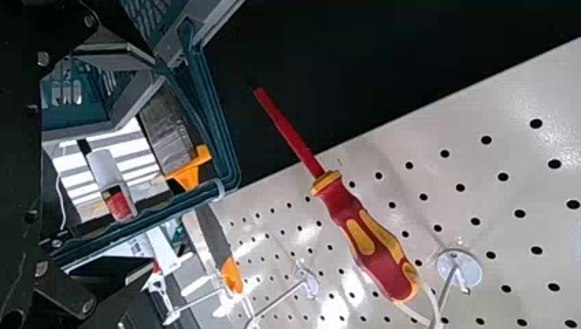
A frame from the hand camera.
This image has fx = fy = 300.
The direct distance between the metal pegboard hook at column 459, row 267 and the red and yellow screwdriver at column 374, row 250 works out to 0.103m.
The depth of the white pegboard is 0.221m.
